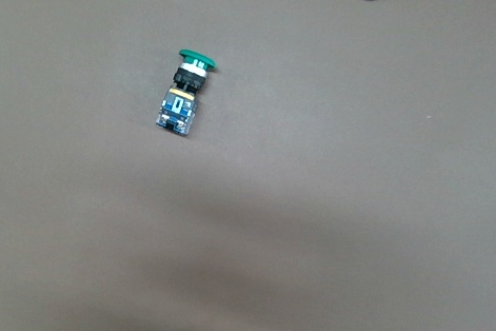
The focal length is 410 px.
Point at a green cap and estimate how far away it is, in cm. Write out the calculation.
Pixel: (193, 57)
Edges: (179, 53), (214, 65)
Size in pixels = √((214 − 179)² + (65 − 53)²) = 37 px
Physical size ≈ 3.6 cm
Distance from the camera = focal length × physical size / size in pixels = 410 × 3.6 / 37 = 39.9 cm
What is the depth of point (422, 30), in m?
0.391
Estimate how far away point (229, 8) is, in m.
0.408
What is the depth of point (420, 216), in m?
0.416
